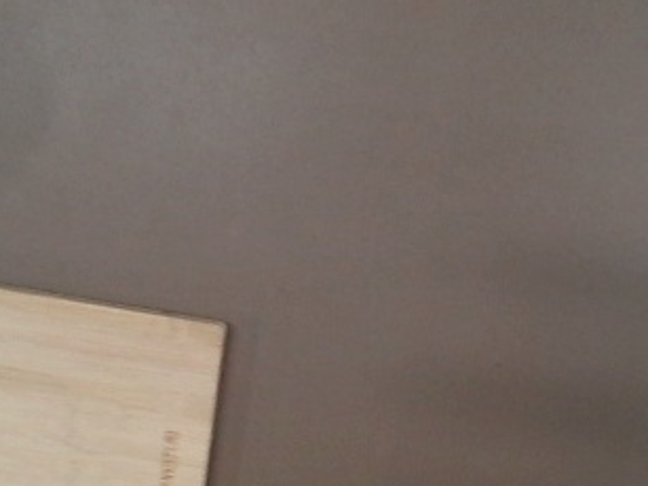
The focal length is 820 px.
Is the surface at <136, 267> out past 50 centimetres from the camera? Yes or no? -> Yes
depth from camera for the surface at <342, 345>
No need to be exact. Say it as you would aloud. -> Sixty centimetres
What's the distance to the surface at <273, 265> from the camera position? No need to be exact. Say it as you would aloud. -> Fifty-nine centimetres
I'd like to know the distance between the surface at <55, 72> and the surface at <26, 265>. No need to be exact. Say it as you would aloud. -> Fourteen centimetres
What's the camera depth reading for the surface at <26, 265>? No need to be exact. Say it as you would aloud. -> Sixty centimetres
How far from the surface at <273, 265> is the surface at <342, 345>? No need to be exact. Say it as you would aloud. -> Eight centimetres
